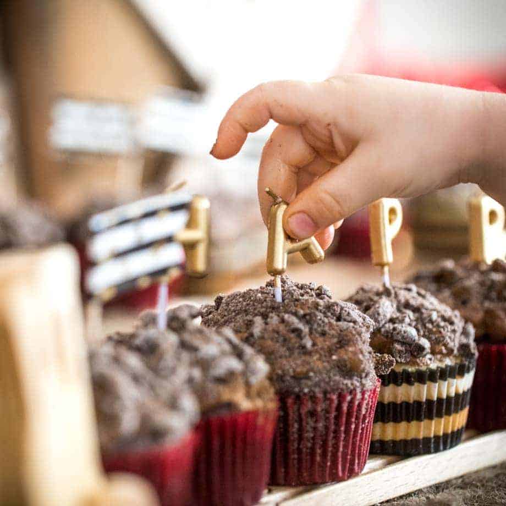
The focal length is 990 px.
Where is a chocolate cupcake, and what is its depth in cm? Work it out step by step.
Position in the image: (309, 377)
Edges: (271, 282), (347, 477)
Span in pixels = sqrt((347 - 271)^2 + (477 - 282)^2) = 209 px
Actual span ≈ 7.9 cm
Distance from the camera = focal length * actual span / span in pixels = 990 * 7.9 / 209 = 37.4 cm
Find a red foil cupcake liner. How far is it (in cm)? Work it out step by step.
Position in the image: (322, 436)
Edges: (269, 482), (379, 385)
Span in pixels = sqrt((379 - 269)^2 + (482 - 385)^2) = 147 px
Actual span ≈ 5.6 cm
Distance from the camera = focal length * actual span / span in pixels = 990 * 5.6 / 147 = 37.7 cm
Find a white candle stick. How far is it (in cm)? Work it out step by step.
Position in the image: (162, 305)
Edges: (160, 330), (164, 281)
Span in pixels = sqrt((164 - 160)^2 + (330 - 281)^2) = 49 px
Actual span ≈ 1.8 cm
Distance from the camera = focal length * actual span / span in pixels = 990 * 1.8 / 49 = 36.4 cm
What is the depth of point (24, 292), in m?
0.283
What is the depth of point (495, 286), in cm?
46.8
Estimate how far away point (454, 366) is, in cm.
41.5
